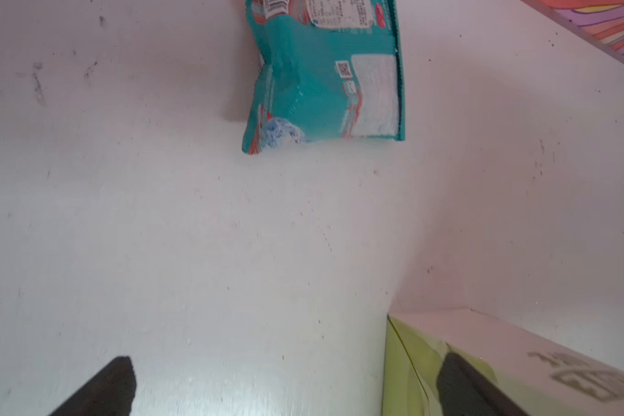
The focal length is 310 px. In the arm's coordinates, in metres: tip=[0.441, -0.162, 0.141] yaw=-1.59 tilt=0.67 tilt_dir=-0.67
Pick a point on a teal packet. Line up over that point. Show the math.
Teal packet: pixel (322, 13)
Where the gripper would land: (199, 290)
Gap right in the image ≈ 0.075 m
Gap up in the image ≈ 0.178 m
Image right, in the arm's axes = (cos(yaw), sin(yaw)) = (cos(-1.59), sin(-1.59)) = (-0.019, -1.000)
Image up, in the arm's axes = (-sin(yaw), cos(yaw)) = (1.000, -0.019)
Move = gap right × image right + gap up × image up = 0.075 × (-0.019, -1.000) + 0.178 × (1.000, -0.019) = (0.177, -0.078) m
Target = tip + move = (0.441, -0.162) + (0.177, -0.078) = (0.618, -0.240) m
Distance to move = √(0.177² + (-0.078)²) = 0.193 m
Lined up already (within 0.02 m)? 0.193 ≥ 0.02, so no
